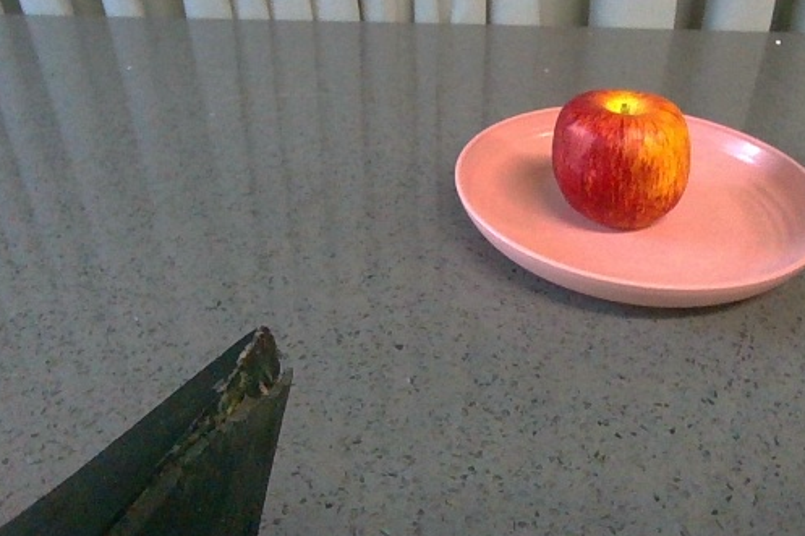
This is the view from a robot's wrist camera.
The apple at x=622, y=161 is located 219 millimeters from the end effector's fingertips.
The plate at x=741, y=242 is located 262 millimeters from the end effector's fingertips.
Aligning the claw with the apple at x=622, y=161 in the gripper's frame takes 59 millimeters right and 69 millimeters down.
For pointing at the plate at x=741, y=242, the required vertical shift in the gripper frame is down.
